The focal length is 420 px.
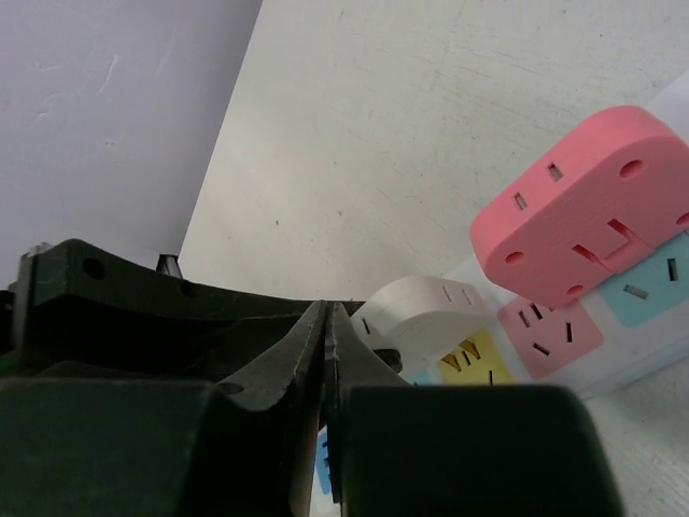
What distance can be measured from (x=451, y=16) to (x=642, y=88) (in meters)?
0.143

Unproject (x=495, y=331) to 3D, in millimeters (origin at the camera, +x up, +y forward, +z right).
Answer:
(-30, 191, 69)

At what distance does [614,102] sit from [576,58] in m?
0.034

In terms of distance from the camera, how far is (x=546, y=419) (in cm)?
3.2

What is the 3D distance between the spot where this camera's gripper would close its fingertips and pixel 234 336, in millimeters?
34

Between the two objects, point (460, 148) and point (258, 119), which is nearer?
point (460, 148)

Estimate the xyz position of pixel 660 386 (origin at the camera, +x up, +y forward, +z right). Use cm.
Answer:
(-4.8, 16.4, 12.4)

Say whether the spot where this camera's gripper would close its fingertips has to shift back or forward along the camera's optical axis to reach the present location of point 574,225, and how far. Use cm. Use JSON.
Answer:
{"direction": "back", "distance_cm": 2.1}

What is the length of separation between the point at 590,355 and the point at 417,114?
0.195m

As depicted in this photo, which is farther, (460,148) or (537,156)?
(460,148)

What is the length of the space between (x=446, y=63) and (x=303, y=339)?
242mm

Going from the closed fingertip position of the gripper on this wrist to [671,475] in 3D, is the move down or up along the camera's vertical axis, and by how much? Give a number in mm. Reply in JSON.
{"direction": "down", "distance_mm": 63}

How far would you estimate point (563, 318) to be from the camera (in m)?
0.169

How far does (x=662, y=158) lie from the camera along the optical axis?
11.3cm

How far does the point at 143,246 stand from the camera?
27.73 inches

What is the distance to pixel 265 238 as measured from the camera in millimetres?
448

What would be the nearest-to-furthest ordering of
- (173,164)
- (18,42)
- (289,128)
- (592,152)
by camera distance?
(592,152) → (289,128) → (18,42) → (173,164)

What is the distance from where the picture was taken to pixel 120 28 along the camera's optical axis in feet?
1.728

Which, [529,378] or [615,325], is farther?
[529,378]

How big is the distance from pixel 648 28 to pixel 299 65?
0.329 meters

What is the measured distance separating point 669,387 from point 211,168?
0.586 metres

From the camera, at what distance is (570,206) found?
12.3cm

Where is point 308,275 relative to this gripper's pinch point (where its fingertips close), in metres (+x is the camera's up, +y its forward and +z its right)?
(0.008, 0.224, -0.026)

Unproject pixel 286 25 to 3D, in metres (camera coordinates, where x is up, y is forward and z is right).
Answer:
(0.272, 0.474, -0.066)

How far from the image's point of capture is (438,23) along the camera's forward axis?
11.26 inches

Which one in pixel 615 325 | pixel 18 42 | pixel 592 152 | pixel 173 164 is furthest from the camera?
pixel 173 164

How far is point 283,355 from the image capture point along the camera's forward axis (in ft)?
0.307
